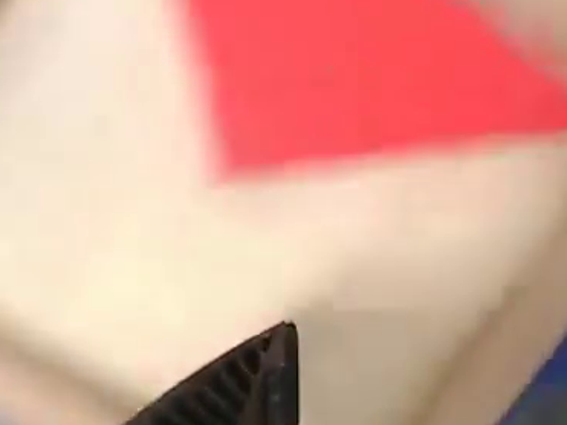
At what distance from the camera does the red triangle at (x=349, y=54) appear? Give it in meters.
Close to 0.121m.

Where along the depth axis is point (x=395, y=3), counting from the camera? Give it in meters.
Close to 0.120m.

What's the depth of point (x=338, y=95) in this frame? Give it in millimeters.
Maybe 121mm.

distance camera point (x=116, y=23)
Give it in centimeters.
The camera is 12.1cm from point (x=116, y=23).

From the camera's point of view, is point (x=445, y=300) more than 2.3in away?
yep

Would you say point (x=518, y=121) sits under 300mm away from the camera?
yep

